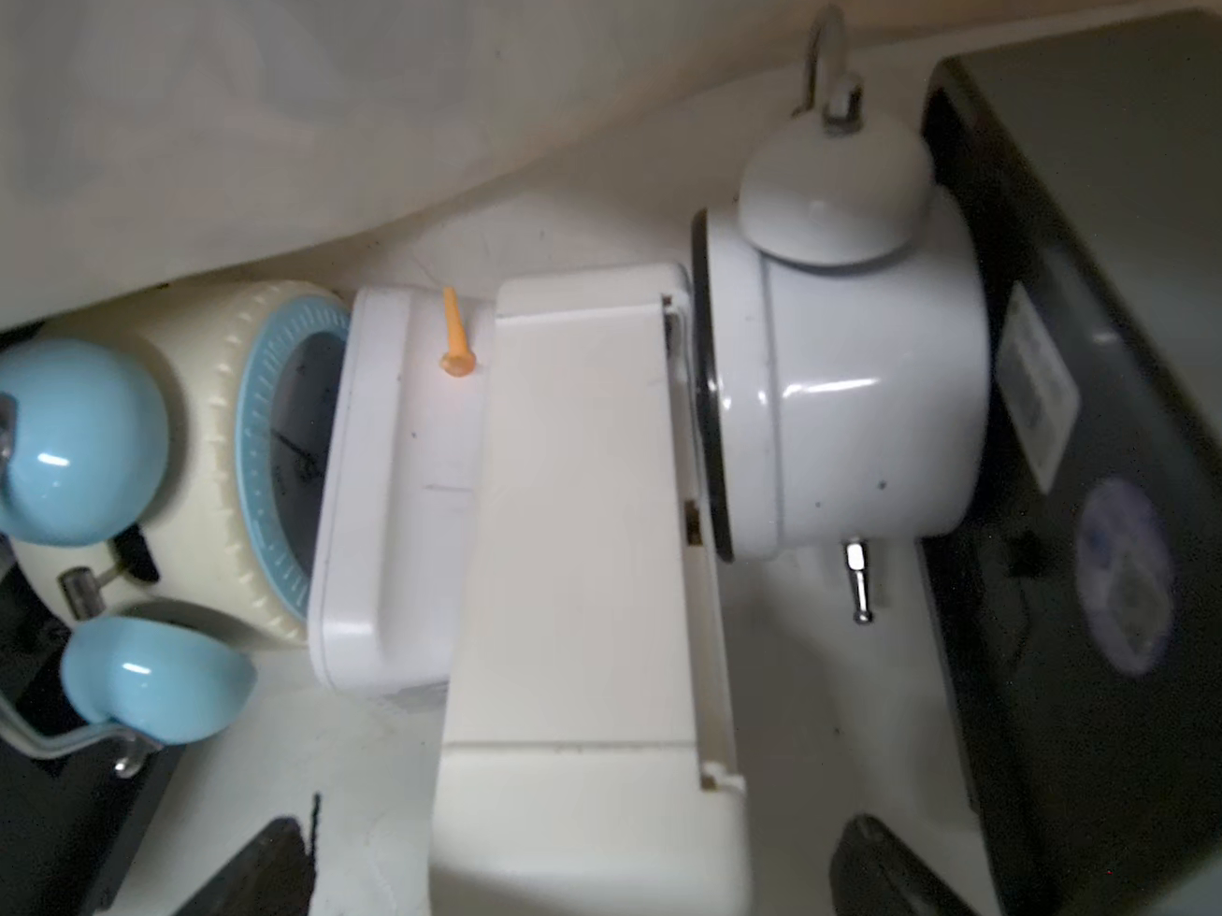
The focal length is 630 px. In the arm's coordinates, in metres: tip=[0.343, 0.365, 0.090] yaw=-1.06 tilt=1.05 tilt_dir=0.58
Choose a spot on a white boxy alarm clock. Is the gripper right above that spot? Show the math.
White boxy alarm clock: at (581, 579)
Spot straight below the gripper: (577, 862)
Offset right in the image ≈ 0.002 m
Offset up in the image ≈ 0.038 m
Image right, in the arm's axes = (cos(yaw), sin(yaw)) = (cos(-1.06), sin(-1.06)) = (0.489, -0.872)
Image up, in the arm's axes = (-sin(yaw), cos(yaw)) = (0.872, 0.489)
Move = offset right × image right + offset up × image up = 0.002 × (0.489, -0.872) + 0.038 × (0.872, 0.489) = (0.034, 0.017) m
Target = tip + move = (0.343, 0.365) + (0.034, 0.017) = (0.377, 0.382) m
Distance to move = √(0.034² + 0.017²) = 0.038 m
Lined up (within 0.02 m)? 0.038 ≥ 0.02, so no
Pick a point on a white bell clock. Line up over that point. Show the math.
White bell clock: at (841, 404)
Spot straight below the gripper: (577, 862)
Offset right in the image ≈ 0.049 m
Offset up in the image ≈ 0.065 m
Image right, in the arm's axes = (cos(yaw), sin(yaw)) = (cos(-1.06), sin(-1.06)) = (0.489, -0.872)
Image up, in the arm's axes = (-sin(yaw), cos(yaw)) = (0.872, 0.489)
Move = offset right × image right + offset up × image up = 0.049 × (0.489, -0.872) + 0.065 × (0.872, 0.489) = (0.081, -0.011) m
Target = tip + move = (0.343, 0.365) + (0.081, -0.011) = (0.424, 0.354) m
Distance to move = √(0.081² + (-0.011)²) = 0.082 m
Already lined up (within 0.02 m)? 0.082 ≥ 0.02, so no
